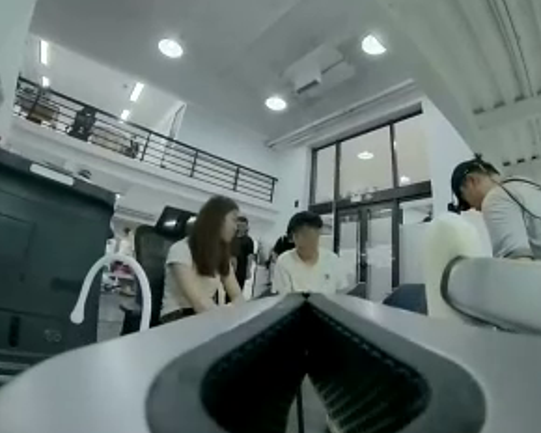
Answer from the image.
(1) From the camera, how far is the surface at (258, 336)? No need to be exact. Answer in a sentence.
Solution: In camera coordinates, the surface at (258, 336) has a depth of 9 cm.
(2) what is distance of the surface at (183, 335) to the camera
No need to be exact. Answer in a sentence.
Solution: In camera coordinates, the surface at (183, 335) has a depth of 8 cm.
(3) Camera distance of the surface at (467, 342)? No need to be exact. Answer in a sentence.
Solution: Looking through the camera, the surface at (467, 342) is about 7 cm away.
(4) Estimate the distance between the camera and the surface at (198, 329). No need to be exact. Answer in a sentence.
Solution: The camera sees the surface at (198, 329) at a depth of 9 cm.
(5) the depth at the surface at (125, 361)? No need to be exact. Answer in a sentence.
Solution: The image puts the surface at (125, 361) at a depth of 7 cm.
